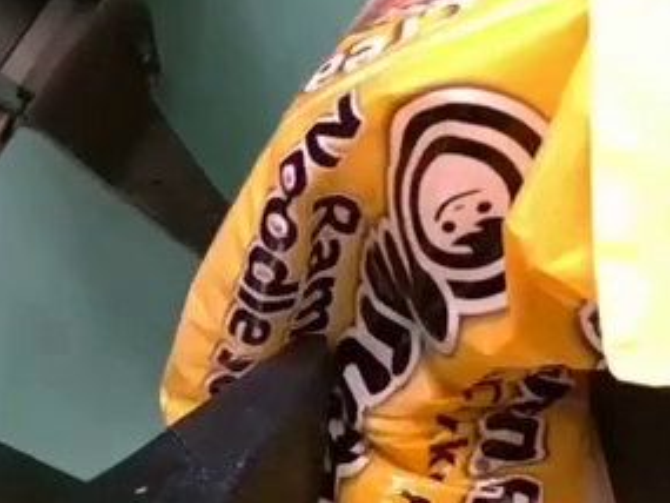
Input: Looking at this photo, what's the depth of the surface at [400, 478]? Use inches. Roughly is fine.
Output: 4
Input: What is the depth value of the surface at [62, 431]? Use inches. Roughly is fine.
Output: 8
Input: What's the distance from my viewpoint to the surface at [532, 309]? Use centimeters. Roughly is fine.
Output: 8
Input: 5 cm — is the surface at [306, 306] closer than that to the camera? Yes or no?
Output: No
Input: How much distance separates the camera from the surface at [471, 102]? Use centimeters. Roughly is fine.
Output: 8
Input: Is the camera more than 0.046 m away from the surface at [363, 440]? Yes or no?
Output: Yes
